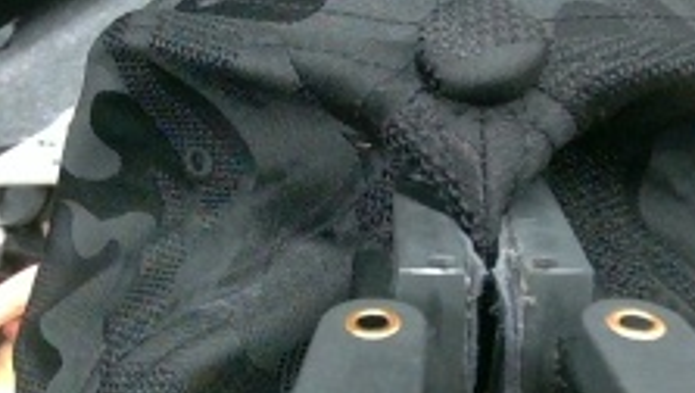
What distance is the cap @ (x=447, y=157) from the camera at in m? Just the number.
0.094
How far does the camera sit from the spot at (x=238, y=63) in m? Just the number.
0.112
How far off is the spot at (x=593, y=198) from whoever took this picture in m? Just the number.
0.114
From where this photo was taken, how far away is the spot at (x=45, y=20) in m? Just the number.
1.655
